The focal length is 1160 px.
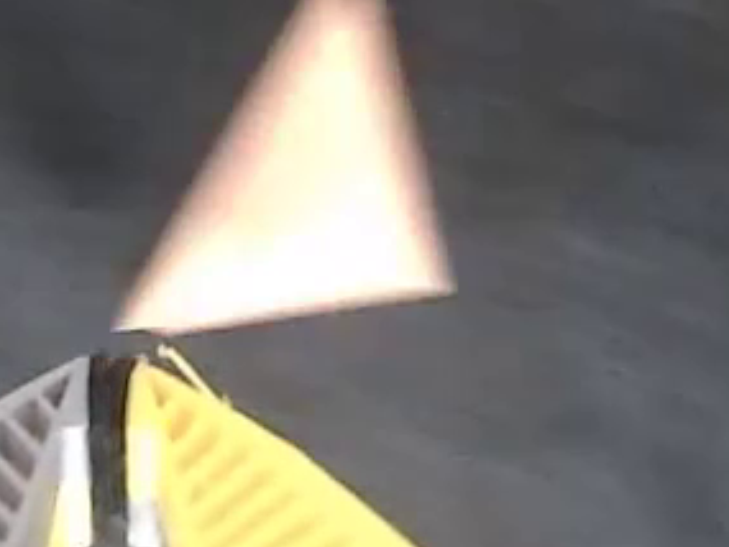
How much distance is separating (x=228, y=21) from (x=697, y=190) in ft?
0.178

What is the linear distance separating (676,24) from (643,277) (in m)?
0.029

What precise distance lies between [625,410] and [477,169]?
0.036m

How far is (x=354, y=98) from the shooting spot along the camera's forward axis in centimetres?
13.0

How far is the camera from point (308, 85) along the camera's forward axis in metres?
0.130

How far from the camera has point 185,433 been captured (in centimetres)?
11.5

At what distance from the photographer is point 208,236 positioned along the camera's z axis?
138 mm

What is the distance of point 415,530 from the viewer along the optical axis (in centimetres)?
15.6

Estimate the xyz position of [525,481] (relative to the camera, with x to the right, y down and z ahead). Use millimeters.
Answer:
(20, 26, 152)

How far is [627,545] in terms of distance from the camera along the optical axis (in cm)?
15.6

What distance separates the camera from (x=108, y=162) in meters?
0.133

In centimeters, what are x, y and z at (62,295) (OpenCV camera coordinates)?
(-3.7, 0.3, 14.1)

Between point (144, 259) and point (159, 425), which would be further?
point (144, 259)

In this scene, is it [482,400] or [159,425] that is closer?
[159,425]

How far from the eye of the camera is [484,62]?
0.129 meters

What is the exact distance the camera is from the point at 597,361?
144 mm

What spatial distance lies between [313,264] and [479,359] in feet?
0.076

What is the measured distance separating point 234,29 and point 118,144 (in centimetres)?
1.9

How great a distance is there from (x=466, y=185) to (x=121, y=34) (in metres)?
0.042

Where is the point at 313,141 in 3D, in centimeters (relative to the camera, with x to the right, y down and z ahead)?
(-0.6, -1.5, 13.2)
